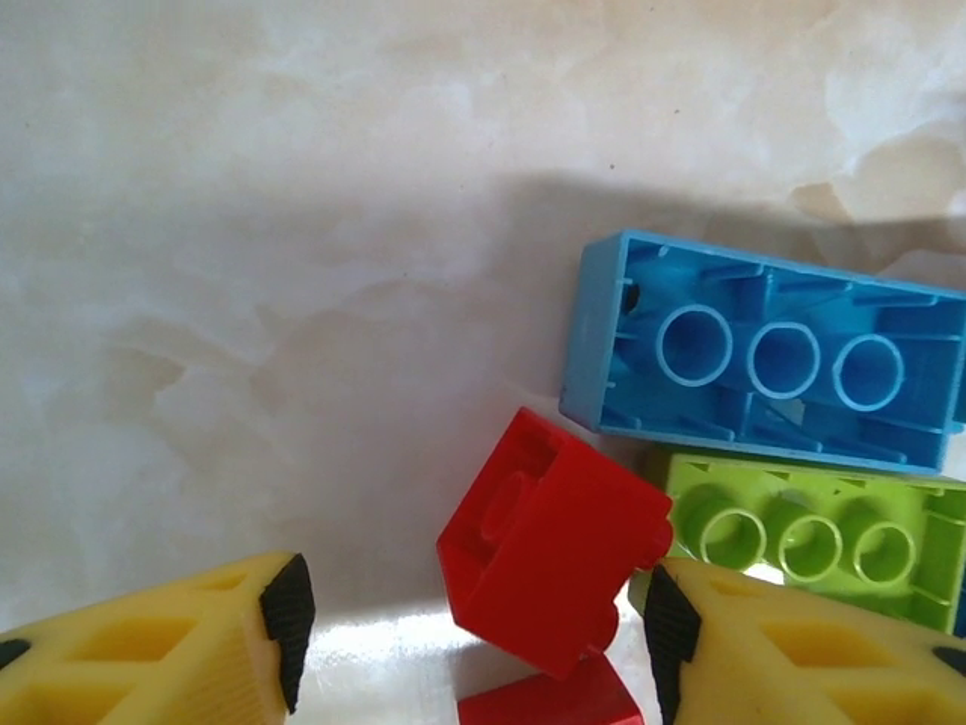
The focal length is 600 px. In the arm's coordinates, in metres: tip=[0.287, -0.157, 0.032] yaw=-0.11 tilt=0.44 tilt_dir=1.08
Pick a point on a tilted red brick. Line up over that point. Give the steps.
Tilted red brick: at (551, 544)
Where the gripper would land: (478, 584)
Offset right in the image ≈ 0.009 m
Offset up in the image ≈ 0.009 m
Image right, in the arm's axes = (cos(yaw), sin(yaw)) = (cos(-0.11), sin(-0.11)) = (0.994, -0.110)
Image up, in the arm's axes = (-sin(yaw), cos(yaw)) = (0.110, 0.994)
Move = offset right × image right + offset up × image up = 0.009 × (0.994, -0.110) + 0.009 × (0.110, 0.994) = (0.010, 0.008) m
Goal = tip + move = (0.287, -0.157) + (0.010, 0.008) = (0.297, -0.149) m
Length of the move = √(0.010² + 0.008²) = 0.013 m
Lined up already (within 0.02 m)? 0.013 < 0.02, so yes
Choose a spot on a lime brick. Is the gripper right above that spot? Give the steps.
Lime brick: at (815, 529)
Where the gripper would land: (478, 584)
Offset right in the image ≈ 0.068 m
Offset up in the image ≈ 0.002 m
Image right, in the arm's axes = (cos(yaw), sin(yaw)) = (cos(-0.11), sin(-0.11)) = (0.994, -0.110)
Image up, in the arm's axes = (-sin(yaw), cos(yaw)) = (0.110, 0.994)
Move = offset right × image right + offset up × image up = 0.068 × (0.994, -0.110) + 0.002 × (0.110, 0.994) = (0.068, -0.005) m
Goal = tip + move = (0.287, -0.157) + (0.068, -0.005) = (0.355, -0.162) m
Length of the move = √(0.068² + (-0.005)²) = 0.068 m
Lined up (within 0.02 m)? 0.068 ≥ 0.02, so no
